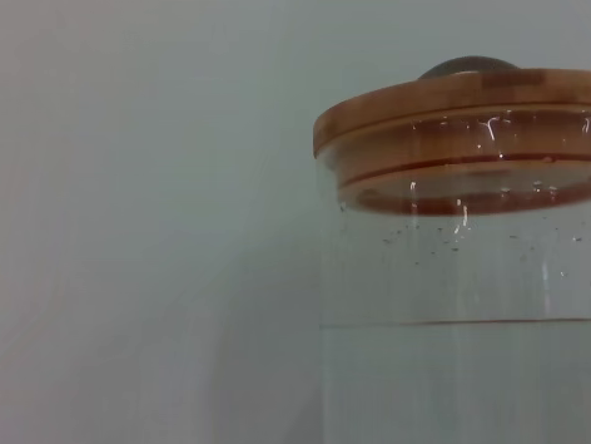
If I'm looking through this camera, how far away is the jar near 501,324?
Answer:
12 inches
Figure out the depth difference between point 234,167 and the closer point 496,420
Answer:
6 inches
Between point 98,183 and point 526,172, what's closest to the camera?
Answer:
Point 526,172
